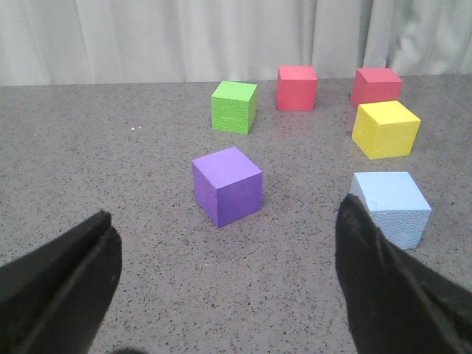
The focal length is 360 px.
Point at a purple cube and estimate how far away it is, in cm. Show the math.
Location: (226, 177)
Endpoints: (218, 152), (240, 218)
Span in pixels = √((240 − 218)² + (218 − 152)²) = 70 px
True span ≈ 8.1 cm
Depth = focal length × true span / span in pixels = 360 × 8.1 / 70 = 41.7 cm
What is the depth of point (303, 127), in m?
0.595
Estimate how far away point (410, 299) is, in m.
0.076
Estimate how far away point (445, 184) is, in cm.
48.0
